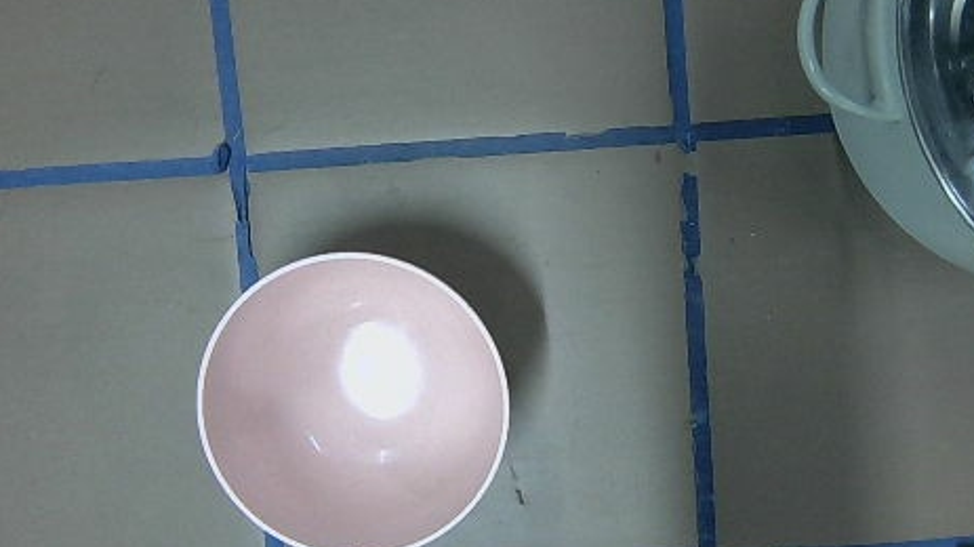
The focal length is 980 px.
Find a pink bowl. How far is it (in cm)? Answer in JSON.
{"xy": [352, 398], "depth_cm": 52.9}
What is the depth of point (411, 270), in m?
0.454
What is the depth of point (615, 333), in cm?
53.1
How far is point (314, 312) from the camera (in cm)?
51.5
